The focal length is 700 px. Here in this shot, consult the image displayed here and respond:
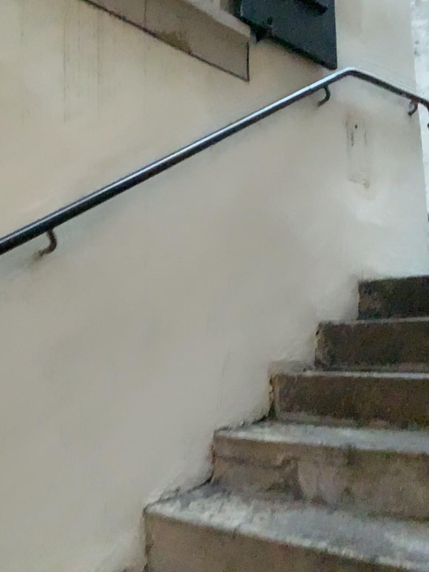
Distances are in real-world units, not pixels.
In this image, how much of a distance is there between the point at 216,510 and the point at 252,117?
136 cm

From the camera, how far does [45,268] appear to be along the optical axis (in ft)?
5.62

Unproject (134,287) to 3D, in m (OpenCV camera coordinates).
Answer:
(-0.23, 0.01, 1.95)

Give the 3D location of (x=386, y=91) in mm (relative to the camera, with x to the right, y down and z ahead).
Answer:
(814, -922, 3312)

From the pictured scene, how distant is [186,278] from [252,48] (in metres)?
0.94

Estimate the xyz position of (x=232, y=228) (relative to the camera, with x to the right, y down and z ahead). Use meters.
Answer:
(0.06, -0.19, 2.31)

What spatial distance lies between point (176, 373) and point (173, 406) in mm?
95

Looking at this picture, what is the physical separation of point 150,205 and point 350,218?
115 cm

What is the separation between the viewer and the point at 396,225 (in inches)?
123

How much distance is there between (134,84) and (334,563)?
139 cm

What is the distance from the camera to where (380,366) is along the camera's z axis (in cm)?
225

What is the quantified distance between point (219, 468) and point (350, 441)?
418 mm

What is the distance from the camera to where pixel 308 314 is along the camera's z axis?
2586 mm

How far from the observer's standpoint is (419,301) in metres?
2.57

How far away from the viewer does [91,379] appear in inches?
70.7

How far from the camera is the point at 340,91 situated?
9.67ft

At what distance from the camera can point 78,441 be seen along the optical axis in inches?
68.3

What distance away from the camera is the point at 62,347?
1.73 m
